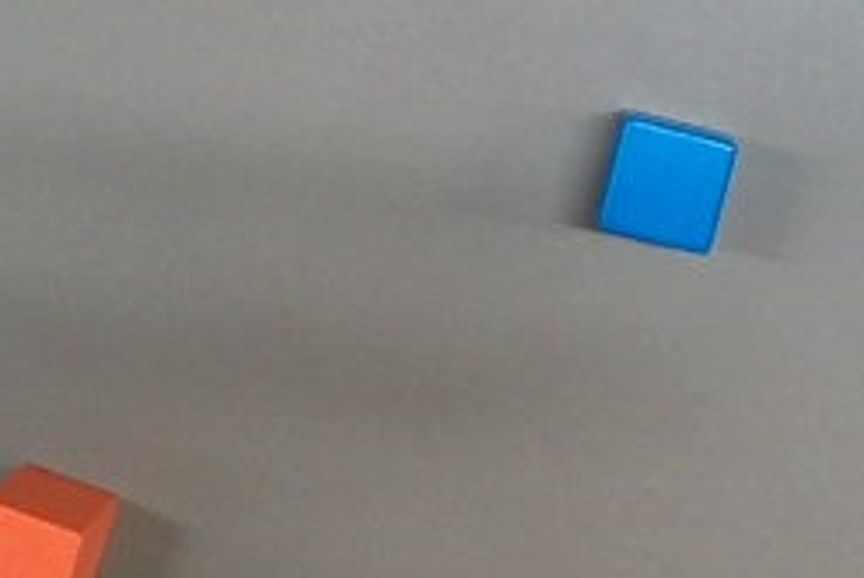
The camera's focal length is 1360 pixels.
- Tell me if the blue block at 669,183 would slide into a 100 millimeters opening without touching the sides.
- yes
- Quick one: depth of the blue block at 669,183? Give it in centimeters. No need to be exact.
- 58 centimeters
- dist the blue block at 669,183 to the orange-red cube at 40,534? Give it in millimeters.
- 323 millimeters
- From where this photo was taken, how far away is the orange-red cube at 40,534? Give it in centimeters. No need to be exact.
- 61 centimeters
